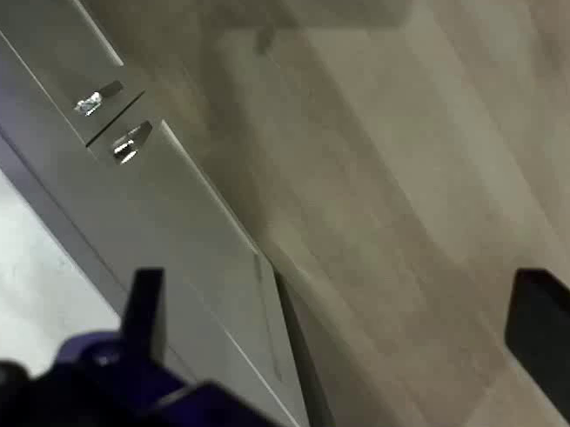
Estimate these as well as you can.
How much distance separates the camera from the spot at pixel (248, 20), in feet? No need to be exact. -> 4 feet
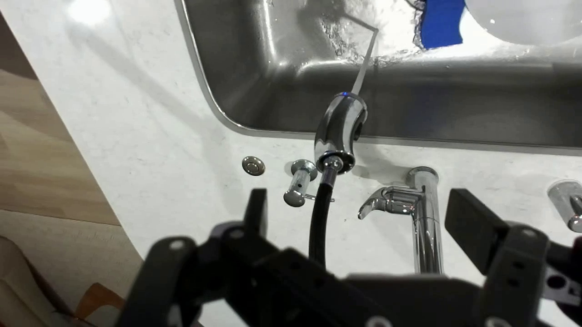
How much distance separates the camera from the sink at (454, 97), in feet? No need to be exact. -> 2 feet
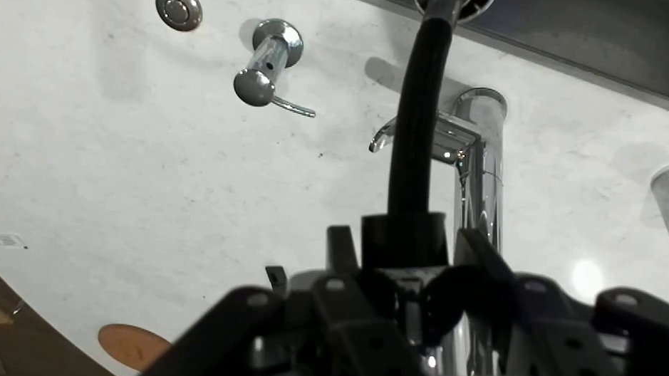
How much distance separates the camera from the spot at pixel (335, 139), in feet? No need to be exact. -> 2 feet
